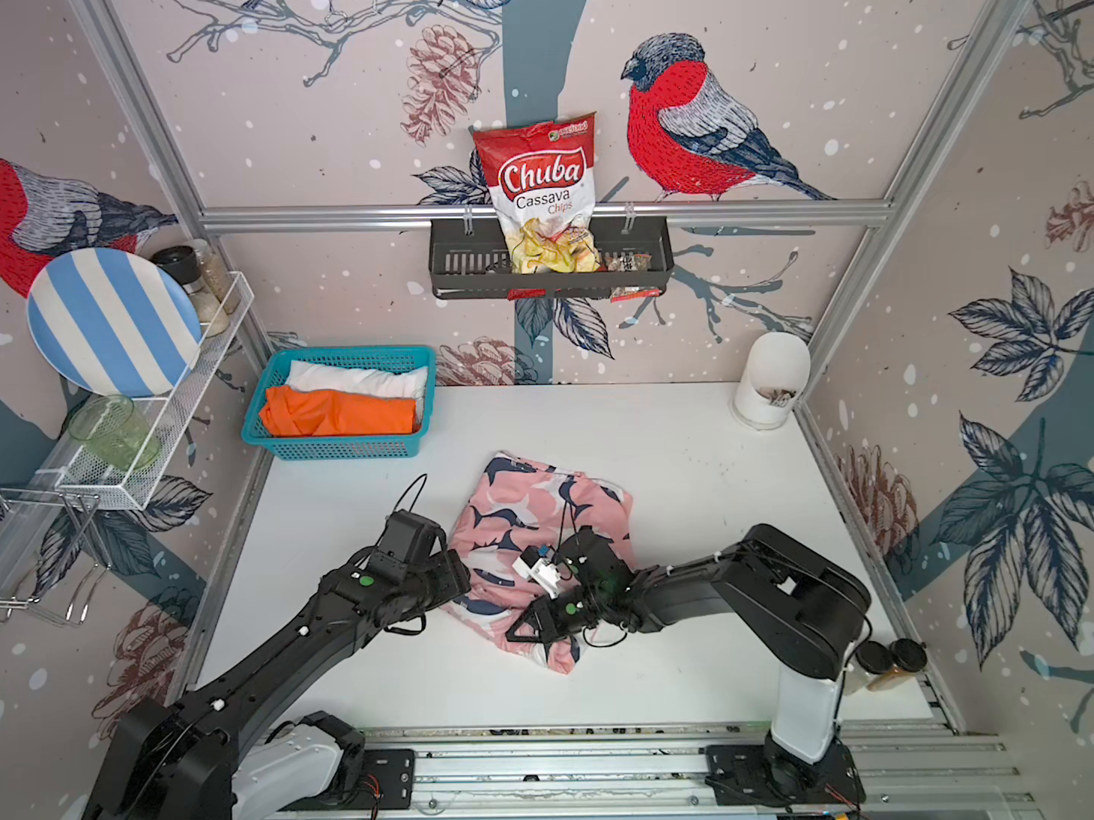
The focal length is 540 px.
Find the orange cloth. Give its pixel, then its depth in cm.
(285, 410), 108.1 cm
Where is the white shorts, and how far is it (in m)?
(410, 386), 1.139 m
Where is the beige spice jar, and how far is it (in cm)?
(215, 273), 86.5 cm
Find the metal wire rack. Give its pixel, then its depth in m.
(52, 559), 0.683 m
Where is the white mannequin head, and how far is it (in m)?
(778, 361), 1.100 m
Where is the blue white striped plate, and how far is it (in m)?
(117, 323), 0.743 m
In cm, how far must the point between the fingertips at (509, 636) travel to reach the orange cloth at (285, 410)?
61.7
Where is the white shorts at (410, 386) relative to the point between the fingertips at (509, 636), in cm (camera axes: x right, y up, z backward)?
-20.7, 42.1, -27.3
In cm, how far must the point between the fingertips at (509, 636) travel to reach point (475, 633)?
5.5
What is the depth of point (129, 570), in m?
0.813
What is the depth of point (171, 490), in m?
0.913
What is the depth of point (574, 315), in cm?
117.2
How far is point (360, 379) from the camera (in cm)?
117.4
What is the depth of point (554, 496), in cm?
104.2
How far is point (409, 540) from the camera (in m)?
0.655
